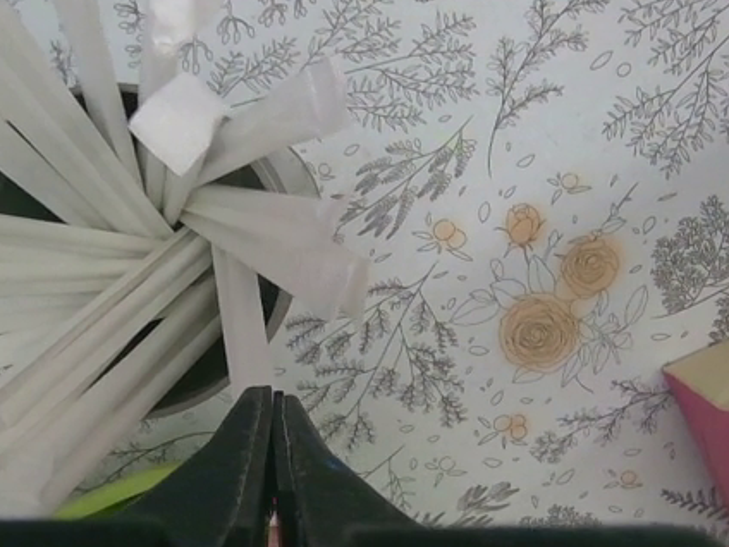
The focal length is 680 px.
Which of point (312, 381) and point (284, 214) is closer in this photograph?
point (284, 214)

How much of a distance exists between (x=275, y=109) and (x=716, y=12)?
0.877 feet

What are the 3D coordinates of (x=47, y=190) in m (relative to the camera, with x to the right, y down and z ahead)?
(-0.103, -0.027, 0.210)

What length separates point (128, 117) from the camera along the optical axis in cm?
20.3

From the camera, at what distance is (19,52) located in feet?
0.532

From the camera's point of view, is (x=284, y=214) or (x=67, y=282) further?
(x=67, y=282)

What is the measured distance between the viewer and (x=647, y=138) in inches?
13.56

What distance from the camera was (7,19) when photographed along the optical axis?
15.3 centimetres

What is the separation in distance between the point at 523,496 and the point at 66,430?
268mm

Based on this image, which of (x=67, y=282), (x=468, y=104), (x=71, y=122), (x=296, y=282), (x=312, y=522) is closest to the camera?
(x=312, y=522)

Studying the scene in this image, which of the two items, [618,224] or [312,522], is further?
[618,224]

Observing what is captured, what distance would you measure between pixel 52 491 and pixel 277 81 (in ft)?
0.776

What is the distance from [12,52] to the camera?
0.161 m

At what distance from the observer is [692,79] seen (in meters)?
0.341

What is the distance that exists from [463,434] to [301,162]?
0.166 m

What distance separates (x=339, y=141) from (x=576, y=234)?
0.126 meters

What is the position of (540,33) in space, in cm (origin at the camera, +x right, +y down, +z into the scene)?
(8.2, -11.2, 33.8)

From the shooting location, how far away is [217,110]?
5.76 inches

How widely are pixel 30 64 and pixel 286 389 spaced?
0.232m

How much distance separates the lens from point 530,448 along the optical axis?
1.201ft

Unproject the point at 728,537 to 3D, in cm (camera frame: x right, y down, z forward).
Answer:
(19.2, 14.1, 37.2)

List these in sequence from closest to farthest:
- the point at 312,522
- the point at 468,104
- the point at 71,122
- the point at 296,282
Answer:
the point at 312,522 → the point at 296,282 → the point at 71,122 → the point at 468,104

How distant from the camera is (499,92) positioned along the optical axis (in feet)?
1.121
